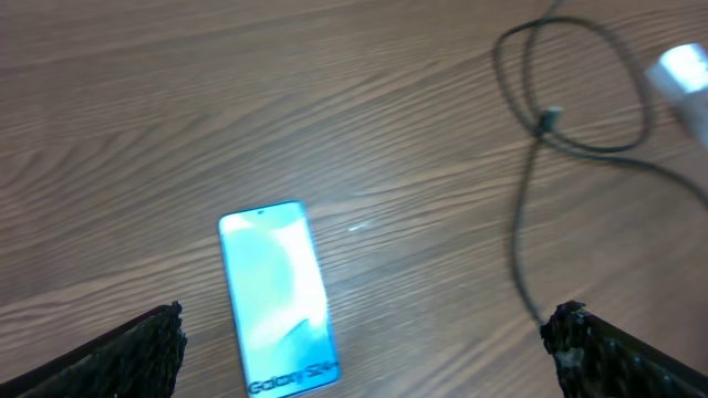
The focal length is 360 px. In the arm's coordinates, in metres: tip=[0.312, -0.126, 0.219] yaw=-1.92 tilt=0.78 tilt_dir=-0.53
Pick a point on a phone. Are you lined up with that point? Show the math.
Phone: at (277, 286)
Spot straight below the gripper: (307, 316)
Gap right in the image ≈ -0.027 m
Gap up in the image ≈ 0.023 m
Image right, in the arm's axes = (cos(yaw), sin(yaw)) = (cos(-1.92), sin(-1.92)) = (-0.342, -0.940)
Image up, in the arm's axes = (-sin(yaw), cos(yaw)) = (0.940, -0.342)
Move = gap right * image right + gap up * image up = -0.027 * (-0.342, -0.940) + 0.023 * (0.940, -0.342) = (0.031, 0.018) m
Target = tip + move = (0.312, -0.126) + (0.031, 0.018) = (0.343, -0.108) m
Length of the move = sqrt(0.031^2 + 0.018^2) = 0.036 m
Lined up (within 0.02 m)? 0.036 >= 0.02, so no
